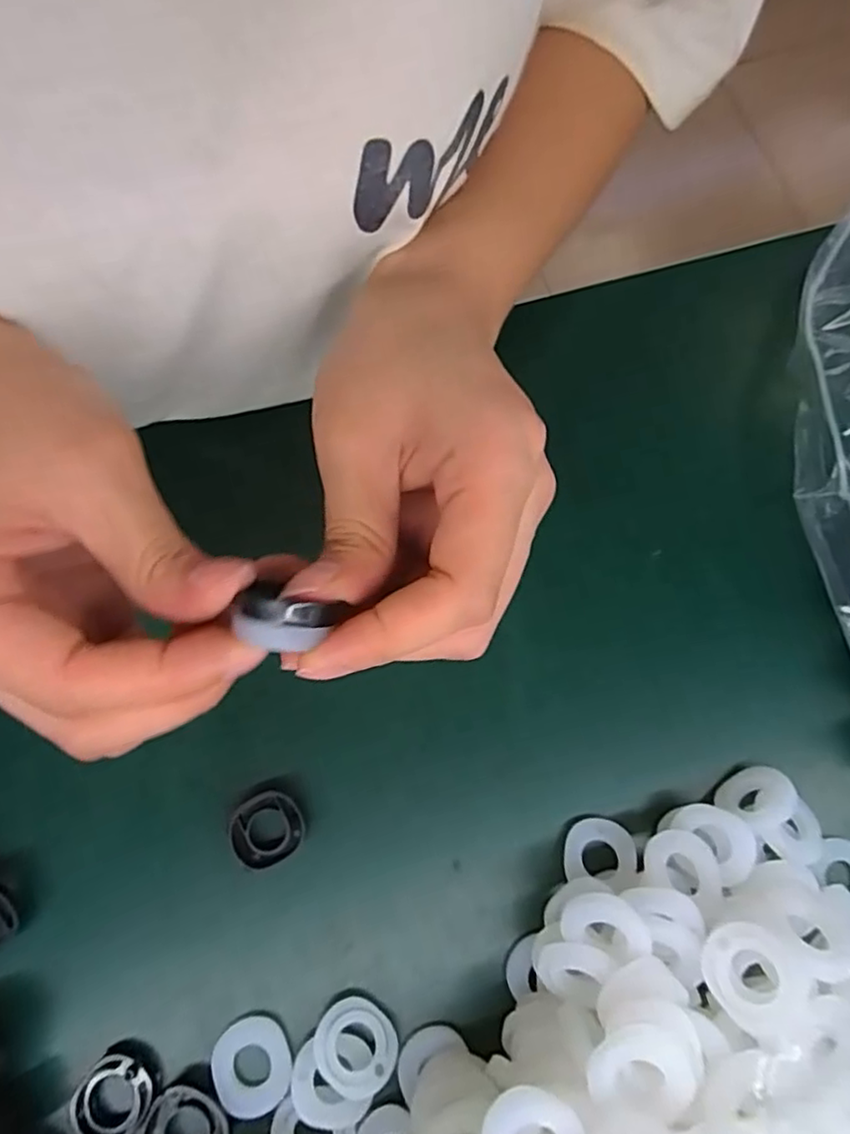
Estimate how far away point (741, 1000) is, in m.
0.183
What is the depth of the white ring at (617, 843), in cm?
23.3
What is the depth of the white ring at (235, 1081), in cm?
21.6
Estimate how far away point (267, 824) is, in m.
0.229
